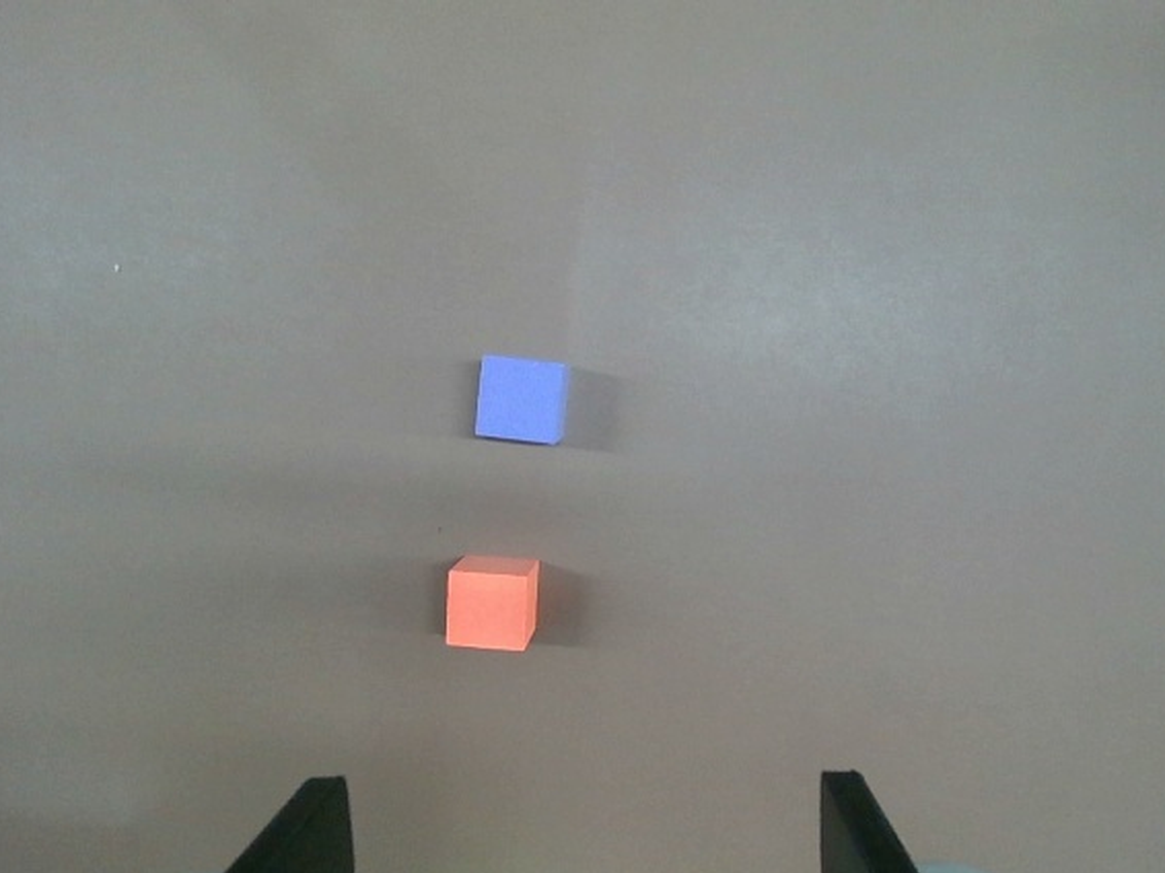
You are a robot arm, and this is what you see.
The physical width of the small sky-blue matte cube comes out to 64 mm.
